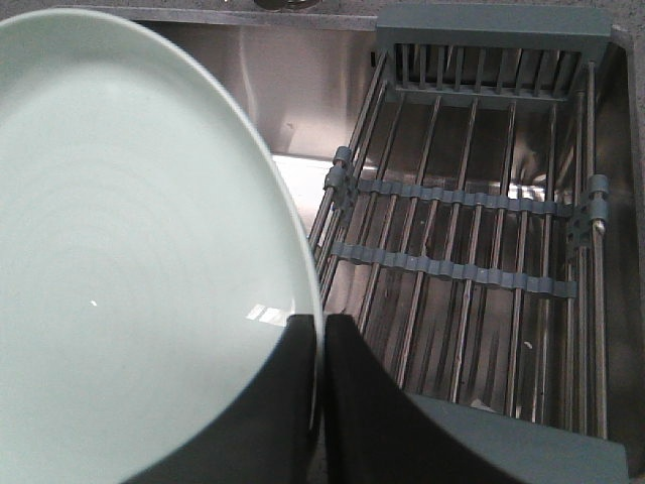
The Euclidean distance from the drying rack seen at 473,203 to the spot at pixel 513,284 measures 8.2 centimetres.
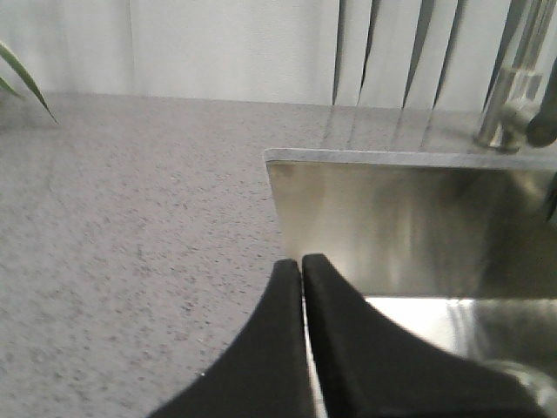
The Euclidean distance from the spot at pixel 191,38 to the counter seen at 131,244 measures 37.5 centimetres.
